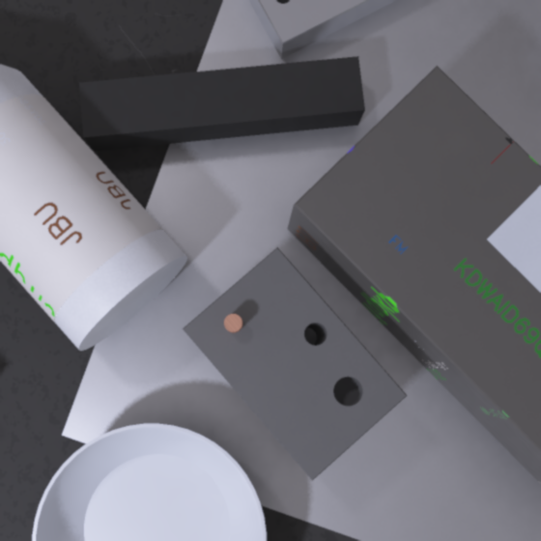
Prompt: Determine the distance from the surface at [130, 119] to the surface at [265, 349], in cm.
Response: 12.0

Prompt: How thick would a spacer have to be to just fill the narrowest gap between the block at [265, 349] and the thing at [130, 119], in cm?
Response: 6.1

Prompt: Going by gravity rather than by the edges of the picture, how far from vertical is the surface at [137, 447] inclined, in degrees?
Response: 39

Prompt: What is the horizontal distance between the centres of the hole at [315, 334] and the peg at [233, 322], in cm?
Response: 3.2

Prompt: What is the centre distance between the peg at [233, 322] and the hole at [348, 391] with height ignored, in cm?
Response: 5.2

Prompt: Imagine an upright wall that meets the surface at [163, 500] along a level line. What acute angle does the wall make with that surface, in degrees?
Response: 90

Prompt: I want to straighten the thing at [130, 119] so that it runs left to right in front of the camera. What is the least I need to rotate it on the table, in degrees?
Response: 6

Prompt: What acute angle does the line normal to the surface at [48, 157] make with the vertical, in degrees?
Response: 30

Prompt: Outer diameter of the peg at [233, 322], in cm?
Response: 0.7

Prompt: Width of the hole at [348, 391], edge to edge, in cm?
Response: 1.1

